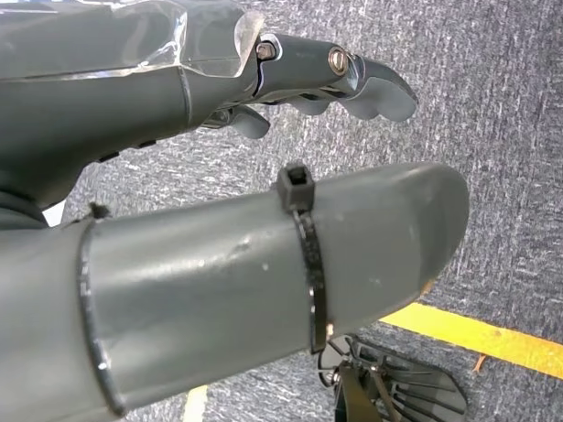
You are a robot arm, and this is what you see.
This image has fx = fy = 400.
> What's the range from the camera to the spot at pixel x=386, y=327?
Somewhere near 67.5 cm.
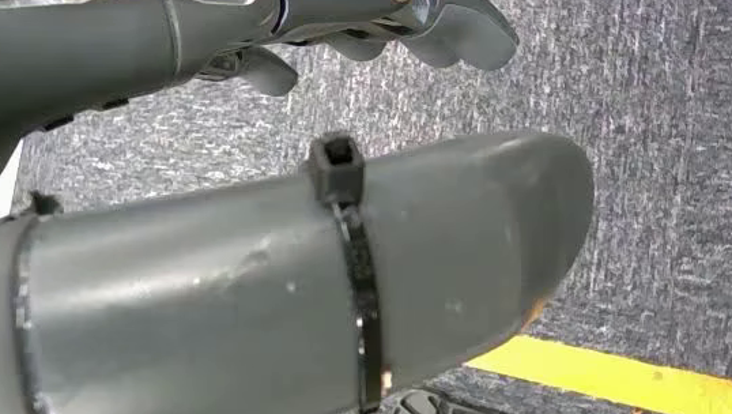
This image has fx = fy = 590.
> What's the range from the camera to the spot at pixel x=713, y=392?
Somewhere near 57.5 cm.
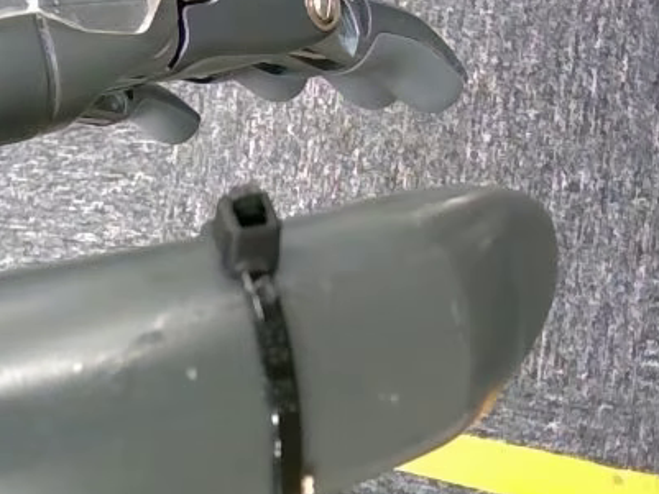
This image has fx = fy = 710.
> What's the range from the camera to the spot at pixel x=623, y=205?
Somewhere near 64.6 cm.
